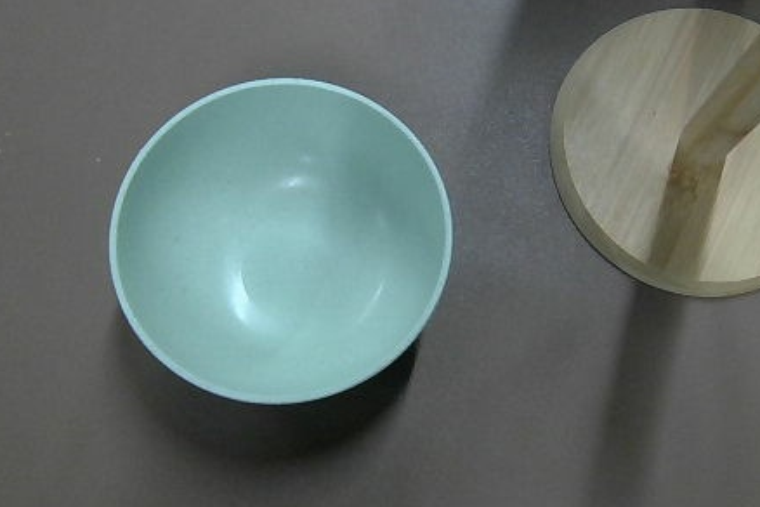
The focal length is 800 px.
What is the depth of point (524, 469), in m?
0.361
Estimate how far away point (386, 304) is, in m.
0.353
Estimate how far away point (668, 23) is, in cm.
40.9
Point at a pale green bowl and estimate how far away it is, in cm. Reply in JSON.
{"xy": [281, 214], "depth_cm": 36.9}
